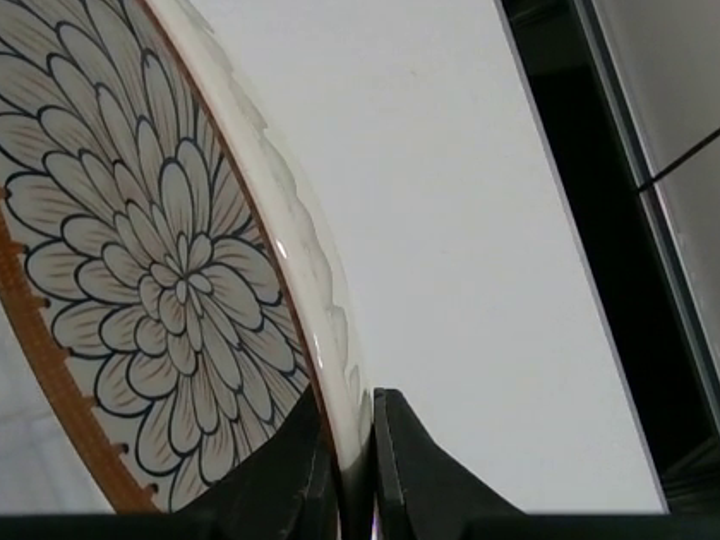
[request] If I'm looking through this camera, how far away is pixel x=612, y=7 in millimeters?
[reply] 696
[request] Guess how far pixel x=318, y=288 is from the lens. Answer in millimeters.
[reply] 105
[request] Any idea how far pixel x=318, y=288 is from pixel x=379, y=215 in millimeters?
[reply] 351
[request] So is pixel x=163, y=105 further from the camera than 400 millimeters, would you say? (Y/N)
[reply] N.
